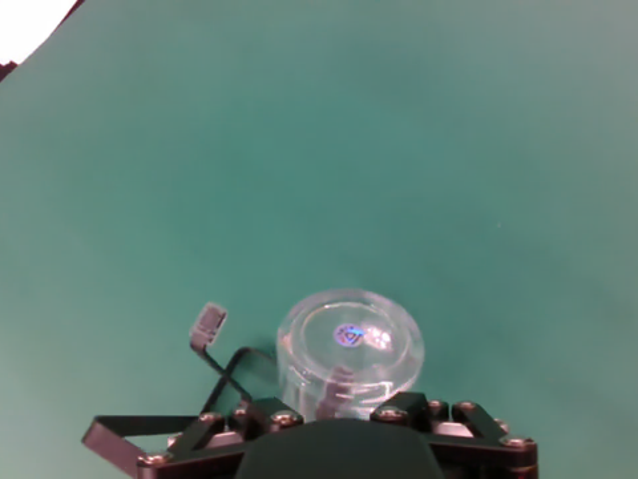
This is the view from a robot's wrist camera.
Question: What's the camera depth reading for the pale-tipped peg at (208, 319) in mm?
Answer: Roughly 299 mm.

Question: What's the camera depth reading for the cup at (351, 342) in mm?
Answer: Roughly 293 mm.

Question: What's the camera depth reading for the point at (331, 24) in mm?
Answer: Roughly 503 mm.

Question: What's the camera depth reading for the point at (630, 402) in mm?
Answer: Roughly 385 mm.

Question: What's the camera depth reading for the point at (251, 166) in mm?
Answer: Roughly 481 mm.

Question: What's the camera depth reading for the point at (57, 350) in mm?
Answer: Roughly 469 mm.

